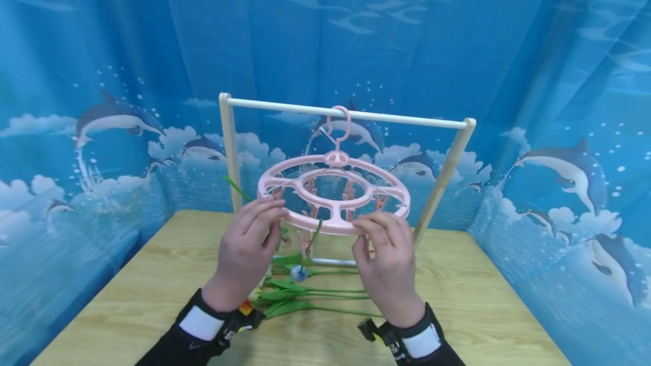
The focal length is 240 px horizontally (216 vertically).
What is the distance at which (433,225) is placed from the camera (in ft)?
2.669

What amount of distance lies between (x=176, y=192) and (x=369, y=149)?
605mm

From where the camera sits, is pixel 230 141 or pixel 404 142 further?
pixel 404 142

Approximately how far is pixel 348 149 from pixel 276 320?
47.0cm

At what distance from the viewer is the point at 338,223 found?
0.369m

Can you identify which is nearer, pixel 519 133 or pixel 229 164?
pixel 229 164

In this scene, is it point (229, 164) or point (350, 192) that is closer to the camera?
point (229, 164)

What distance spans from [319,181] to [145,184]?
462mm

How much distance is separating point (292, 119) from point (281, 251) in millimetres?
355

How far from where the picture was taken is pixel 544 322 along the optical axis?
0.587 metres

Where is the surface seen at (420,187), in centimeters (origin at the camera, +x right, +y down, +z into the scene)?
(28.2, 1.6, 72.7)

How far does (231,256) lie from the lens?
321 mm

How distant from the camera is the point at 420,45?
1.592 feet

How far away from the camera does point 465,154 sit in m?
0.635

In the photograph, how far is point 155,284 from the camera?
0.557 m

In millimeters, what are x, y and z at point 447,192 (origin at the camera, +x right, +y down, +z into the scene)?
(367, 31, 731)

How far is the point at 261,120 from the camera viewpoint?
1.972 feet

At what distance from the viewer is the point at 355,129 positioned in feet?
1.999

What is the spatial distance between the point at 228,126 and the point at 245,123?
184 millimetres

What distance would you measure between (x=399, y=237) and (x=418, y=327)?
13.2cm

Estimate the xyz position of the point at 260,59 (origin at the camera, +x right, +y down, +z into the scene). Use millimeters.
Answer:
(-146, -301, 529)
